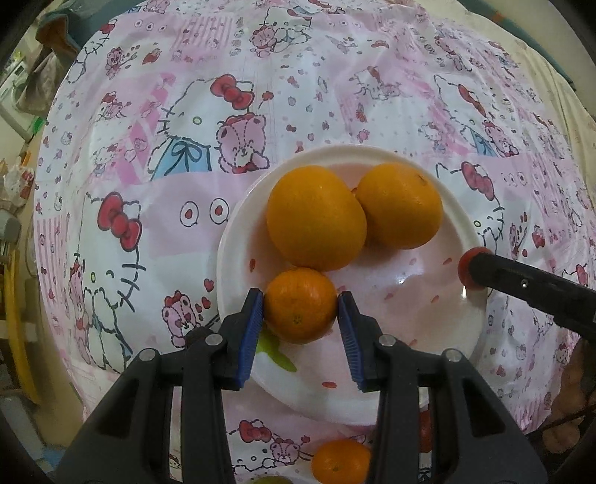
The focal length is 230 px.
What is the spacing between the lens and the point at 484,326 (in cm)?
14.5

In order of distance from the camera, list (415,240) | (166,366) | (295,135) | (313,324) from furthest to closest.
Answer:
(295,135) > (415,240) > (313,324) > (166,366)

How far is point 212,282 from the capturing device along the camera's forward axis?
0.140m

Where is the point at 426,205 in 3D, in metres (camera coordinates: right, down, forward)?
(0.079, -0.021, 0.127)

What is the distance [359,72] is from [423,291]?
24.3 cm

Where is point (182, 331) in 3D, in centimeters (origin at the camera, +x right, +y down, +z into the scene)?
(-7.9, 6.2, 13.2)

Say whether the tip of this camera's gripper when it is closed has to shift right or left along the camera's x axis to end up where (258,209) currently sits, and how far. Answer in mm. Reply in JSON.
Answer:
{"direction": "left", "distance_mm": 26}

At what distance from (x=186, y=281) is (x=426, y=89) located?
33.3 centimetres

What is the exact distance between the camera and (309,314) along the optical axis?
11.0 centimetres

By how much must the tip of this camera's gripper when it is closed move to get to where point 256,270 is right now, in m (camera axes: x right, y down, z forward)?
(-0.027, -0.015, 0.013)

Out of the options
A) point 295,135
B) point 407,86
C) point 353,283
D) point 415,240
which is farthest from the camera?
point 407,86

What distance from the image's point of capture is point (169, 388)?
61 millimetres

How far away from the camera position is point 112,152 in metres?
0.140

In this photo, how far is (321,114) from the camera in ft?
0.618

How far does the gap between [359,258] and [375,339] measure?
8.9 centimetres

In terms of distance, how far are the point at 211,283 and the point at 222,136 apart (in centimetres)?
11.8

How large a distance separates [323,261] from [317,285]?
0.61 inches

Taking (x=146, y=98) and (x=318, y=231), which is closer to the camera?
(x=318, y=231)

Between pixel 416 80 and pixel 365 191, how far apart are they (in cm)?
22.5

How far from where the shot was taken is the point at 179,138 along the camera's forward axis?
161 mm

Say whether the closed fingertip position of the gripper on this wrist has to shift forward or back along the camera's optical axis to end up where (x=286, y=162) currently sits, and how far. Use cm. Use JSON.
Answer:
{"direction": "forward", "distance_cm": 2.2}

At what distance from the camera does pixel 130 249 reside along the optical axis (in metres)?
0.131

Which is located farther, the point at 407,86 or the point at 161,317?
the point at 407,86

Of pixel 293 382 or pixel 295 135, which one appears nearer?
pixel 293 382

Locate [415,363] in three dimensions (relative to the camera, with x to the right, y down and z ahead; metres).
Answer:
(0.039, 0.042, 0.061)

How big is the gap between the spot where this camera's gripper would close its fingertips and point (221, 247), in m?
0.056

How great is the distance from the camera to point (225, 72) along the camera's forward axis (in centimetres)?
19.4
